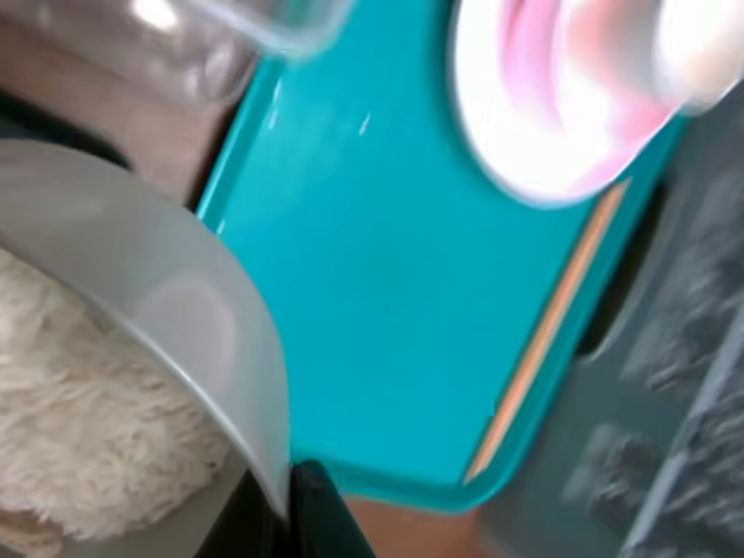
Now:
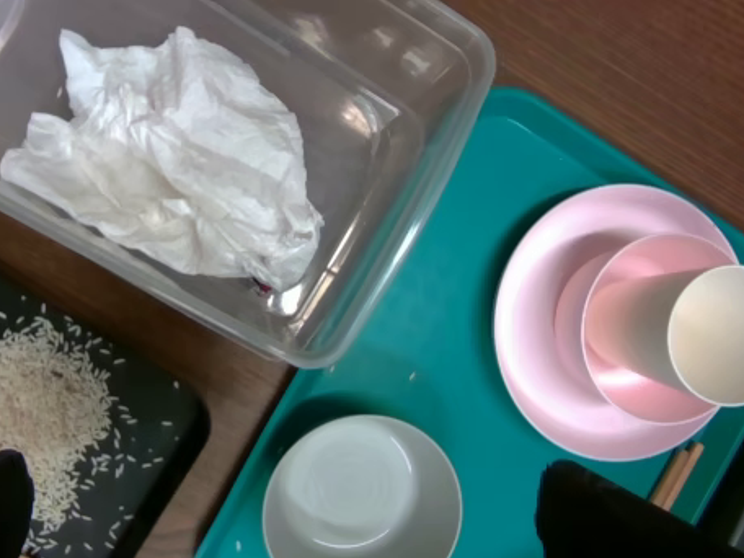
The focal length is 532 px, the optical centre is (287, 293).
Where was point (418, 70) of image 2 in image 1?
out of view
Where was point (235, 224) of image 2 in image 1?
out of view
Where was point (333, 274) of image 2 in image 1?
out of view
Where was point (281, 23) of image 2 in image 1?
out of view
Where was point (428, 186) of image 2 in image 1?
out of view
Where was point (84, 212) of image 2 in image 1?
out of view
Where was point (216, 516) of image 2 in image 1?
hidden
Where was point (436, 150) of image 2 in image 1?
out of view
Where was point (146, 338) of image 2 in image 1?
[13, 91]
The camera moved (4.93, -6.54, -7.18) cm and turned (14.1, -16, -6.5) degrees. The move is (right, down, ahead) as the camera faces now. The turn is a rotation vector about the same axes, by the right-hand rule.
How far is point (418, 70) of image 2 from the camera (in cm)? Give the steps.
Same point in image 1: out of view, so can't triangulate
Depth by eye ≈ 30.0 cm
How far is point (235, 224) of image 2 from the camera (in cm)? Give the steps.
Same point in image 1: out of view, so can't triangulate
Depth by eye ≈ 28.1 cm
